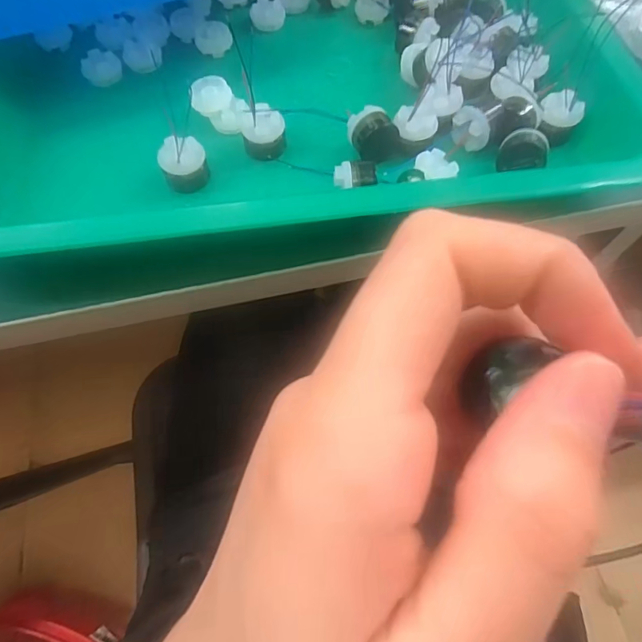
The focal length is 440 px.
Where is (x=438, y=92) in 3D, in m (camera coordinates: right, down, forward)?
(0.060, -0.115, 0.222)

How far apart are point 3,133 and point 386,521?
0.25 m

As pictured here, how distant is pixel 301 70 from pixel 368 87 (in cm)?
4.1

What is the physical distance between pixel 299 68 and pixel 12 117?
0.15 meters

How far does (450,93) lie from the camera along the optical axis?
22.2 cm

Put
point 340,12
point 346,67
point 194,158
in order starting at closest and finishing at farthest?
point 194,158, point 346,67, point 340,12

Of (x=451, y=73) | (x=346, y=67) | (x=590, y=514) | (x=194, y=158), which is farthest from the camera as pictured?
(x=346, y=67)

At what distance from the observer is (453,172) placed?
208mm

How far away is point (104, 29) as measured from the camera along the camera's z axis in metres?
0.26

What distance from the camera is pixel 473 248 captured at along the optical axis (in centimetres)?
7.0

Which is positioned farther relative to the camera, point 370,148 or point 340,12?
point 340,12

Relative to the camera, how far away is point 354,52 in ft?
0.85

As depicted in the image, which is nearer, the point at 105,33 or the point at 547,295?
the point at 547,295

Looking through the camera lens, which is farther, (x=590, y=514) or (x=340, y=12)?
(x=340, y=12)

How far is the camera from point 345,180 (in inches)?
7.61

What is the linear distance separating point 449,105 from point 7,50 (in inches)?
9.38

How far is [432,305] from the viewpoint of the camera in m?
0.07

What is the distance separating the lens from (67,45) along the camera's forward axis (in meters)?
0.26

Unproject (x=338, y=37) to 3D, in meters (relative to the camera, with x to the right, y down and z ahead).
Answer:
(0.011, -0.174, 0.270)

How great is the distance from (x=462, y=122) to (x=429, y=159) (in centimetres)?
2.9

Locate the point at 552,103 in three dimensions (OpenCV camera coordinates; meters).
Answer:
(0.115, -0.108, 0.219)

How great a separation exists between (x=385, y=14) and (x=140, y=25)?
0.15m

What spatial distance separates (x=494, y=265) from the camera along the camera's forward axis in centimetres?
7.0
